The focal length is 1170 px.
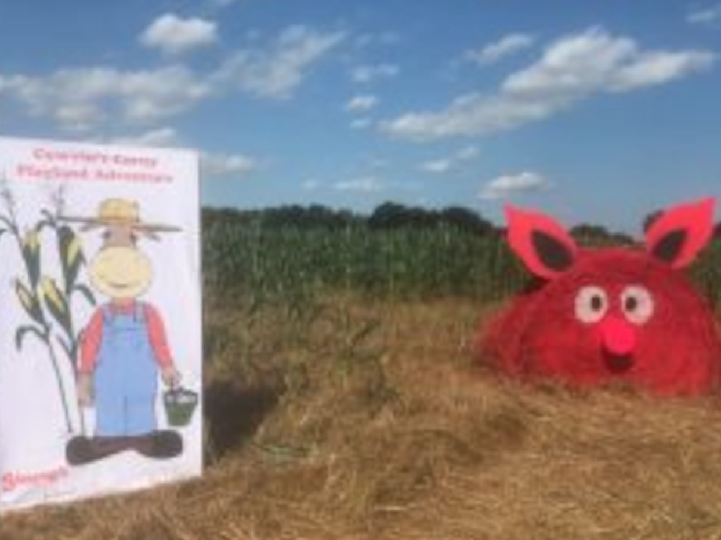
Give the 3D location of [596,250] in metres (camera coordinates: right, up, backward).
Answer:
(1.58, 0.13, -7.83)

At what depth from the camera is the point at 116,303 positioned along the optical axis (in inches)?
197

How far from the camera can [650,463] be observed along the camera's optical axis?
5.89 meters

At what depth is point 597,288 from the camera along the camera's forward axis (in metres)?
7.68

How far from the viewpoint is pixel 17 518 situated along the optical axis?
467cm

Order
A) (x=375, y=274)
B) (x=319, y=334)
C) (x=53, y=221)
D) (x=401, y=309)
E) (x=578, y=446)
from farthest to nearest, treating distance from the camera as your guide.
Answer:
(x=375, y=274)
(x=401, y=309)
(x=319, y=334)
(x=578, y=446)
(x=53, y=221)

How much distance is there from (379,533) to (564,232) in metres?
3.61

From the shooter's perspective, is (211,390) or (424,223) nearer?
(211,390)

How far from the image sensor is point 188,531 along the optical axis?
4.54 metres

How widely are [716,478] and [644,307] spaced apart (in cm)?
216

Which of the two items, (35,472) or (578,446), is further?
(578,446)

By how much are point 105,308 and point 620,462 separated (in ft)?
8.80

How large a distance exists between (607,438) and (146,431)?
2.65 m

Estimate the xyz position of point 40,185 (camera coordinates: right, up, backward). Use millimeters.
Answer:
(-1287, 339, -4729)

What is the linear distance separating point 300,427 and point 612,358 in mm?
2644

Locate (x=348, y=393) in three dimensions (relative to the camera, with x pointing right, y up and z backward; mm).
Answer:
(-68, -721, -6844)

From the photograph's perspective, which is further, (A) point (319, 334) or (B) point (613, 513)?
(A) point (319, 334)

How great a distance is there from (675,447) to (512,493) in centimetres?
144

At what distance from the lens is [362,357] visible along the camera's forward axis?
761cm

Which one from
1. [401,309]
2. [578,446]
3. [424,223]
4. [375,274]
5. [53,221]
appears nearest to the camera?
[53,221]

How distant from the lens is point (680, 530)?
4.77m

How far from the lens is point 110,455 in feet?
16.3

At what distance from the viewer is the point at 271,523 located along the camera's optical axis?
4.71 meters
